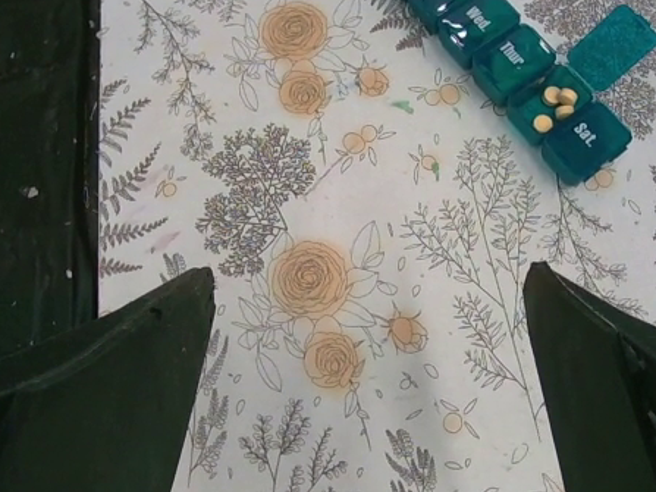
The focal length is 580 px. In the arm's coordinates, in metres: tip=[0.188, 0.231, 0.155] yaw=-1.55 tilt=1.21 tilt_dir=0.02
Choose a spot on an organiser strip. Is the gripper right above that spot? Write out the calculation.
Organiser strip: pixel (485, 31)
Spot straight below the gripper: (371, 343)
Offset right in the image ≈ 0.059 m
Offset up in the image ≈ 0.159 m
Image right, in the arm's axes = (cos(yaw), sin(yaw)) = (cos(-1.55), sin(-1.55)) = (0.021, -1.000)
Image up, in the arm's axes = (-sin(yaw), cos(yaw)) = (1.000, 0.021)
Move = offset right * image right + offset up * image up = 0.059 * (0.021, -1.000) + 0.159 * (1.000, 0.021) = (0.160, -0.056) m
Target = tip + move = (0.188, 0.231) + (0.160, -0.056) = (0.348, 0.175) m
Length of the move = sqrt(0.160^2 + (-0.056)^2) = 0.170 m
Lined up (within 0.02 m)? 0.170 >= 0.02, so no
